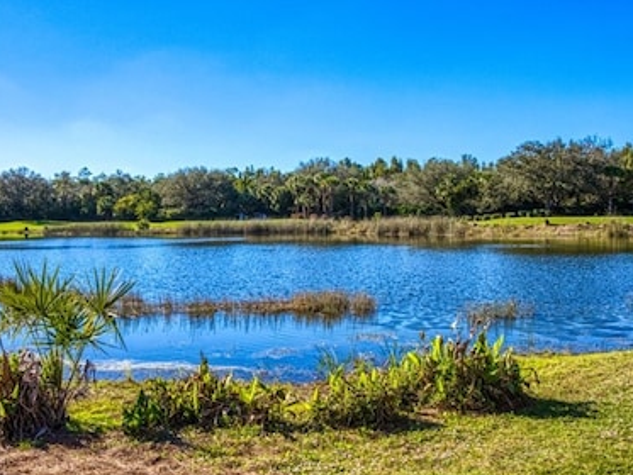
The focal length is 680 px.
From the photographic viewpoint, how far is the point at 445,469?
18.8 ft

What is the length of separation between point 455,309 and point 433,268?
42.5 feet

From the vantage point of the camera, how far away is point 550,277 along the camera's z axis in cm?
3033

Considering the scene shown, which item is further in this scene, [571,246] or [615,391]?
[571,246]

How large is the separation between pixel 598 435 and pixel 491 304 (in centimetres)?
1549

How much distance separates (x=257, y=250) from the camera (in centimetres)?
4964

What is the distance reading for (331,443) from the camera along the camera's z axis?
6.57 m

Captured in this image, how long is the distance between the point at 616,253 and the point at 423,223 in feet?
94.8

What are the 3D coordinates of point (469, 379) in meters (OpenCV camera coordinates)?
(1.74, 1.63, 7.93)

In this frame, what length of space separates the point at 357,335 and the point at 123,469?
12009 mm

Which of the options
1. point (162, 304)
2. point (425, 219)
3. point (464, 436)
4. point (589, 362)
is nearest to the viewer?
point (464, 436)

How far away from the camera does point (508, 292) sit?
2556 centimetres

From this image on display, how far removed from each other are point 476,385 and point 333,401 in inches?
69.2

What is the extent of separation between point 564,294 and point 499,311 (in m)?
5.82

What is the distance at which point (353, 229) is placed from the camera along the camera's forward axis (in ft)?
243

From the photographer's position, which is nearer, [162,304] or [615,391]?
[615,391]

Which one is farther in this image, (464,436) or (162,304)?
(162,304)

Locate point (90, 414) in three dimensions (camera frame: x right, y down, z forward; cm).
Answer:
(-270, 213, 784)

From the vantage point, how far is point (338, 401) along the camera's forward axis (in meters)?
7.20

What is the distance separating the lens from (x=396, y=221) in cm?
7095

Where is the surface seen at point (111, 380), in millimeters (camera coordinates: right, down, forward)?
(-3524, 2465, 11275)

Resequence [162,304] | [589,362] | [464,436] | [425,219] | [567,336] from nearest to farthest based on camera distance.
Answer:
[464,436] → [589,362] → [567,336] → [162,304] → [425,219]

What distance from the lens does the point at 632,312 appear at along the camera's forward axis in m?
21.3
